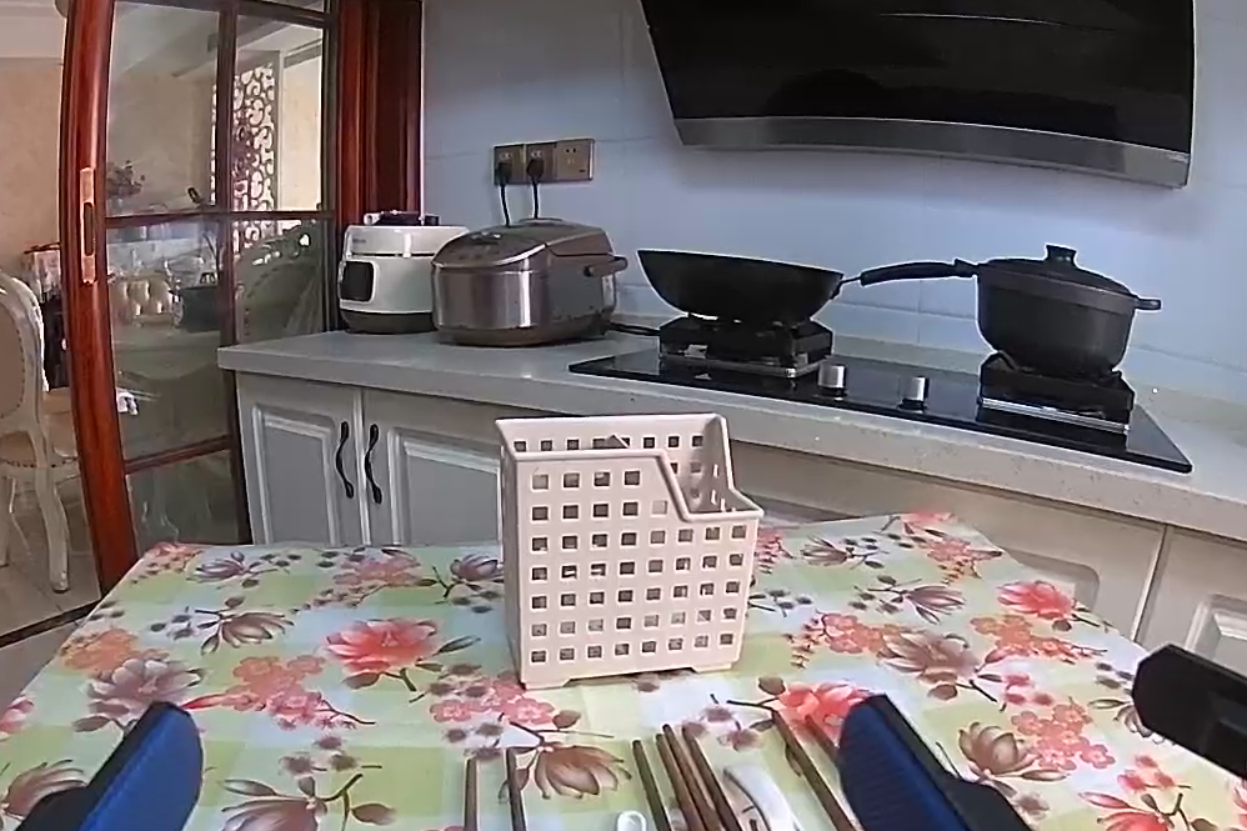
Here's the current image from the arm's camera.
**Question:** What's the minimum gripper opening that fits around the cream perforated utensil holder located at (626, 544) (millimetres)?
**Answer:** About 152 millimeters.

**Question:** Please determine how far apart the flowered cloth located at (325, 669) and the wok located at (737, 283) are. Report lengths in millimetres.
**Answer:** About 770 millimeters.

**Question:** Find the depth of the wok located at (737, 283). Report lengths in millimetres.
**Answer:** About 990 millimeters.

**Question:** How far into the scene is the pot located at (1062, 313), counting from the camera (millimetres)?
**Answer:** About 748 millimeters.

